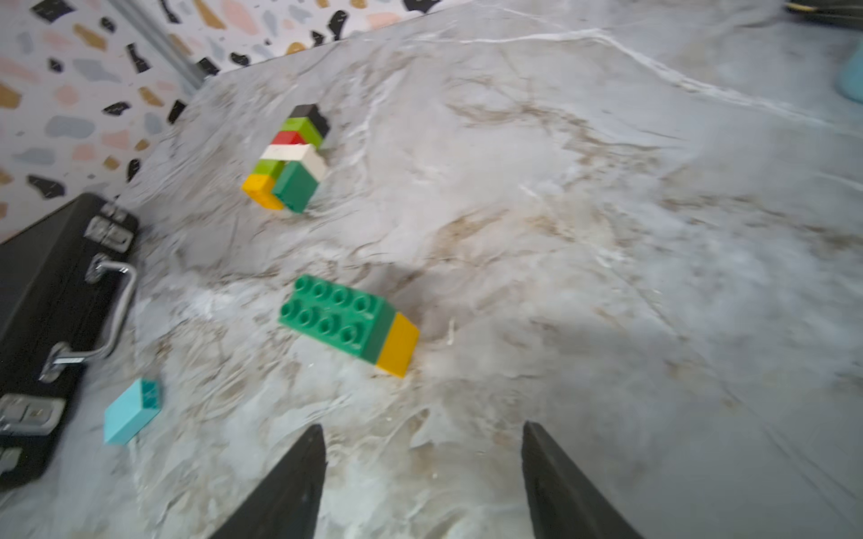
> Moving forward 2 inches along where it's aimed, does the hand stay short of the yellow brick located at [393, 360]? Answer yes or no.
Yes.
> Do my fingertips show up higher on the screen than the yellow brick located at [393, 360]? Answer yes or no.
No.
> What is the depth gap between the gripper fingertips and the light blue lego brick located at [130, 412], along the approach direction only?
4 inches.
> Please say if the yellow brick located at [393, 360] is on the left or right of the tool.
Left.
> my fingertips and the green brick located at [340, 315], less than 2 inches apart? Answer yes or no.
No.
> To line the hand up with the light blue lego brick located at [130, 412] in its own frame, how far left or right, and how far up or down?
Left by 10 inches / down by 5 inches.
